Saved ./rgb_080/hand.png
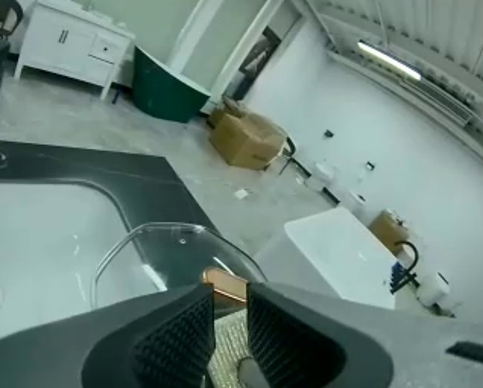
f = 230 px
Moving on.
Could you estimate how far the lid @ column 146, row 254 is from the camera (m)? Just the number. 0.34
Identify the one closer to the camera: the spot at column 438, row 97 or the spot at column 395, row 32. spot at column 395, row 32
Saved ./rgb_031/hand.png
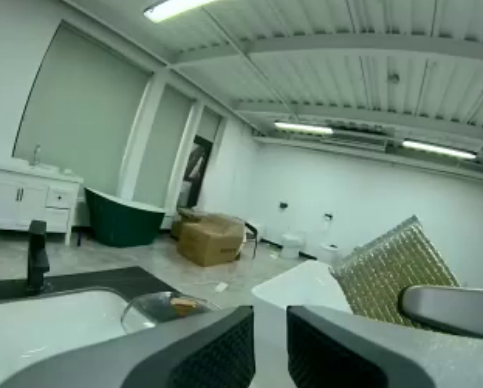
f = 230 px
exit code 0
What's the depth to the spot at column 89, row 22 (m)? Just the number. 2.45
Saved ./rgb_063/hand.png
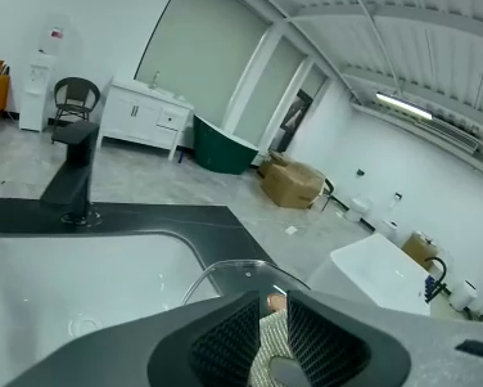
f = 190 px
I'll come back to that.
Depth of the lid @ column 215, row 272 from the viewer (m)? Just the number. 0.38
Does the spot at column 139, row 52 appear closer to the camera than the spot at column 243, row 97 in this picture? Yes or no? Yes.
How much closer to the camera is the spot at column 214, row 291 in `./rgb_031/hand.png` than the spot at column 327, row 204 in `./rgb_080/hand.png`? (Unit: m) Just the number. 1.74
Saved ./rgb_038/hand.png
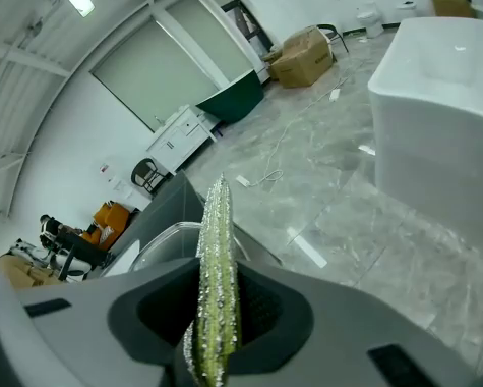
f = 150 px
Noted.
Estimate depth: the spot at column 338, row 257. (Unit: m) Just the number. 0.72
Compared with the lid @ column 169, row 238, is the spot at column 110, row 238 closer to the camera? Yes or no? No.
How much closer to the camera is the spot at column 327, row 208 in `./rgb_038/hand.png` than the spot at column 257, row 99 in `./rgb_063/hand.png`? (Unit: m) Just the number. 2.59
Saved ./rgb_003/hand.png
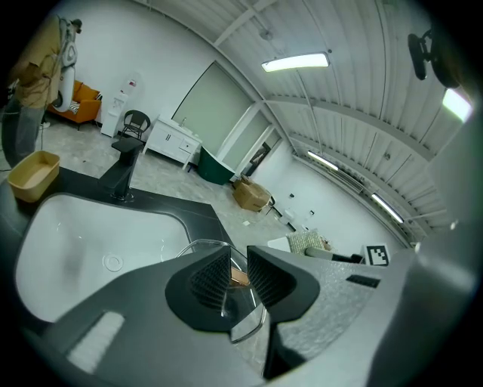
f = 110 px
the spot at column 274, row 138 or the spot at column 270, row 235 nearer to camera spot at column 270, row 235
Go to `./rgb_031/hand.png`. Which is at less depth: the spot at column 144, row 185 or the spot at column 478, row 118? spot at column 478, row 118
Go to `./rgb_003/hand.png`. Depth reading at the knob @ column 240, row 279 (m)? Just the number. 0.24
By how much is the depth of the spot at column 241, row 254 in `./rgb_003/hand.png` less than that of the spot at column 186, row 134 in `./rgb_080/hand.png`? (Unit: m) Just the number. 2.46
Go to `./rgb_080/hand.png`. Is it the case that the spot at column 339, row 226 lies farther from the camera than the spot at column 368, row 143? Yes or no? No.
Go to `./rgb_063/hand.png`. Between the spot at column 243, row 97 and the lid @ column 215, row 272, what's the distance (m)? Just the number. 3.40
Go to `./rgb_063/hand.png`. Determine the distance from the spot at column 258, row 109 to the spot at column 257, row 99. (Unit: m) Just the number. 0.21
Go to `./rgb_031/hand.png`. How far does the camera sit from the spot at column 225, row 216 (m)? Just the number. 3.96
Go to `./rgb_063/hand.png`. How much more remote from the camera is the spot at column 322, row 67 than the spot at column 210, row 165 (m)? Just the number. 0.52
